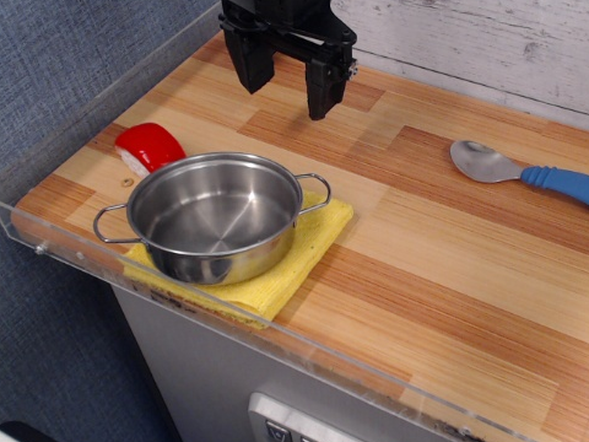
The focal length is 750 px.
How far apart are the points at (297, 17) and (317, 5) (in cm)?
2.0
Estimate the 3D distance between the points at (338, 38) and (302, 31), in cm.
2.2
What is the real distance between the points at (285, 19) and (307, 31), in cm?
1.5
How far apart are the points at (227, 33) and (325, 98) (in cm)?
7.5
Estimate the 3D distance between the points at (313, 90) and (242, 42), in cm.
5.6
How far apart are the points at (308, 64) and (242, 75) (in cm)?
6.6
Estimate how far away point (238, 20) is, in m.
0.467
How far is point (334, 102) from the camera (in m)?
0.490
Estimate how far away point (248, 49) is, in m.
0.479
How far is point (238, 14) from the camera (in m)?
0.466
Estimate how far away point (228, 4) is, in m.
0.471
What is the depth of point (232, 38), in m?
0.470
